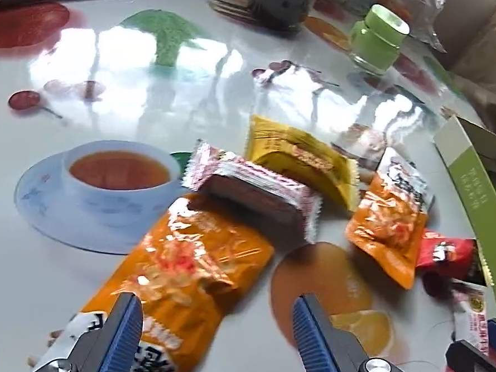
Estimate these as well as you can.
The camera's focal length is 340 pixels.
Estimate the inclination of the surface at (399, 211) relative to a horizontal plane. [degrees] 3
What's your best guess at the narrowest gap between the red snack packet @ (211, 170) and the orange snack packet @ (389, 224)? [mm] 20
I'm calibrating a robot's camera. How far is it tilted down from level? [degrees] 49
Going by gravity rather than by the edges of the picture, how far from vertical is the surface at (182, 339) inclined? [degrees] 73
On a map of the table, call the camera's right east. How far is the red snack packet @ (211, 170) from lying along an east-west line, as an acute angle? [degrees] 14
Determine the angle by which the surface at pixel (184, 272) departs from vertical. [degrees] 85
